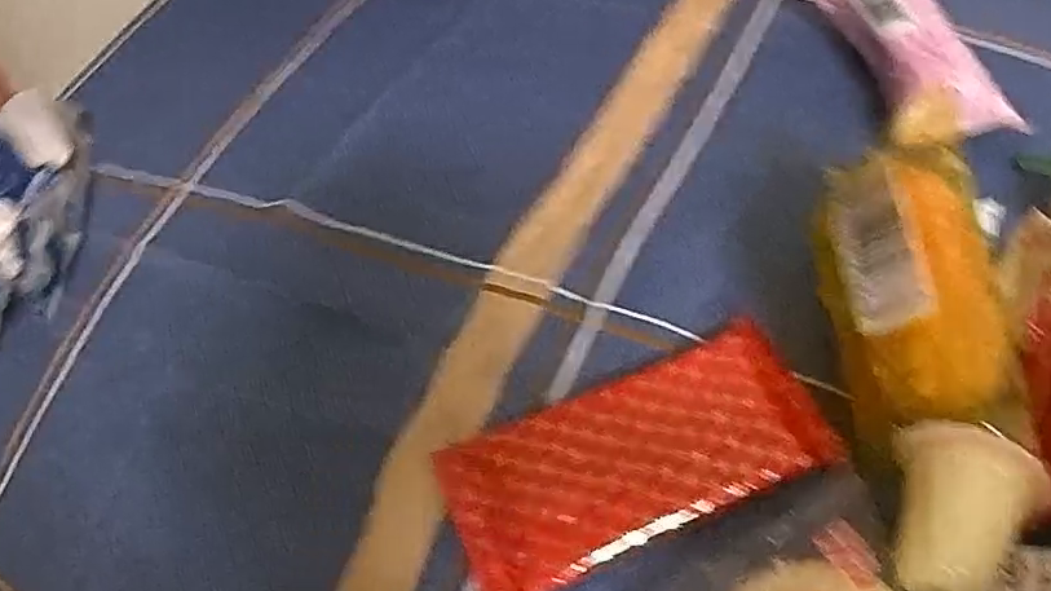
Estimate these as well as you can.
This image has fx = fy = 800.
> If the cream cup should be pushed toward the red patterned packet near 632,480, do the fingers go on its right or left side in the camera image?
right
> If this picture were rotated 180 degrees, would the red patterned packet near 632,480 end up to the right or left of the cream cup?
right
